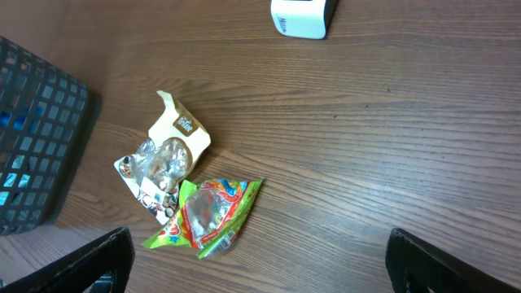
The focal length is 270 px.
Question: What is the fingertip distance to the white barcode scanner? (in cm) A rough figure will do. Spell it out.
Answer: thirty-eight centimetres

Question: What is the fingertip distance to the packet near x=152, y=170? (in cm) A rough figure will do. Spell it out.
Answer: forty-two centimetres

